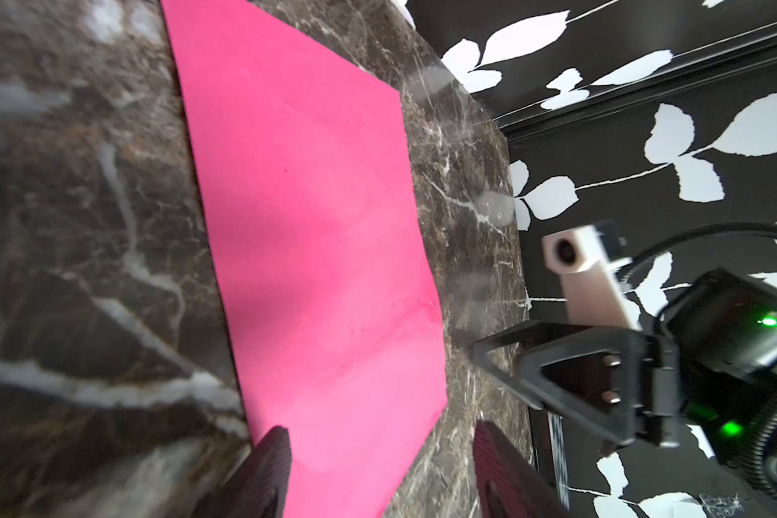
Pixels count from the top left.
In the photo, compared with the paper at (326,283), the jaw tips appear lower.
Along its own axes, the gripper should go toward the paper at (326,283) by 1 inch to the left and 1 inch up.
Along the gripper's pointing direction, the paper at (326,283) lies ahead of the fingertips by 2 inches.
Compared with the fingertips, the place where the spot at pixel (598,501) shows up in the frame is lower.
